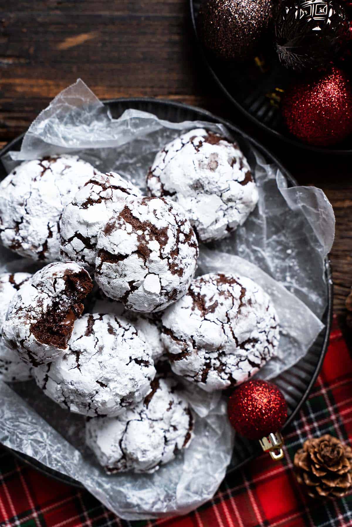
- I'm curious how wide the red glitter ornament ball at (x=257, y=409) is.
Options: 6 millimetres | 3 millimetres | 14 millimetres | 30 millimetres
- 30 millimetres
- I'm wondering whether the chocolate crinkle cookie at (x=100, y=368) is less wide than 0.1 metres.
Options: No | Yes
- Yes
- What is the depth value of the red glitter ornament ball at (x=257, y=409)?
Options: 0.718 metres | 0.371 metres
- 0.371 metres
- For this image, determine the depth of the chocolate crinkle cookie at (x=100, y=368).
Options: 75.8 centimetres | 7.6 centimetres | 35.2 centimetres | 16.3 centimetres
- 35.2 centimetres
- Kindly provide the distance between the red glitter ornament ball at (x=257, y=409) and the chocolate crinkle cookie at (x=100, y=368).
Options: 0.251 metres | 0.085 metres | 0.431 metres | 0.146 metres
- 0.085 metres
